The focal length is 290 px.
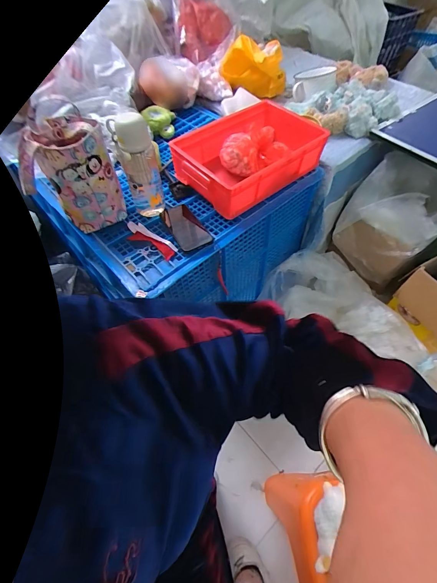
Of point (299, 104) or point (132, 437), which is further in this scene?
point (299, 104)

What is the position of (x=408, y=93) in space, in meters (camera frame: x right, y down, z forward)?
(0.736, -0.765, 1.114)

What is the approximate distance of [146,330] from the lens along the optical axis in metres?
0.22

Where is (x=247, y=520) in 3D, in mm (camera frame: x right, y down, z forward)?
(81, 640, 806)

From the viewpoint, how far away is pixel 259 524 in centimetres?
79.3

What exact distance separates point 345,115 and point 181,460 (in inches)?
40.32

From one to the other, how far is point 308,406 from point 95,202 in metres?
0.61

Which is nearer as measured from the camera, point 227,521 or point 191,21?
point 227,521

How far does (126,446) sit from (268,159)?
0.70 metres

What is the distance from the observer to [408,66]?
1536mm

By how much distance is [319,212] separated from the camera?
2.996ft

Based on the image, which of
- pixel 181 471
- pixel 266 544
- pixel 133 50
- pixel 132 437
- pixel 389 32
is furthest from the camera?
pixel 389 32

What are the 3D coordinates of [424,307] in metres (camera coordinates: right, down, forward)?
(0.752, 0.059, 1.050)

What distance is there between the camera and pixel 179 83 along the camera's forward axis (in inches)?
37.22

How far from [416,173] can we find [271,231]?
67.1 centimetres

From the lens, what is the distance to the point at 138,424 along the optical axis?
0.22 meters

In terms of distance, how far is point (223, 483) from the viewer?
0.86 metres

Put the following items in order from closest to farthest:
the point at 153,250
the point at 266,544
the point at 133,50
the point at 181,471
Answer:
the point at 181,471 → the point at 153,250 → the point at 266,544 → the point at 133,50

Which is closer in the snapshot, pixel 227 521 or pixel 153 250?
pixel 153 250

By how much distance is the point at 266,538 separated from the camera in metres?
0.77

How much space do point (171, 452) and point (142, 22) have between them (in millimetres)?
1177

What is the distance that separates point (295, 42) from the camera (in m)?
1.37

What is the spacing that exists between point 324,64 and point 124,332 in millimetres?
1311
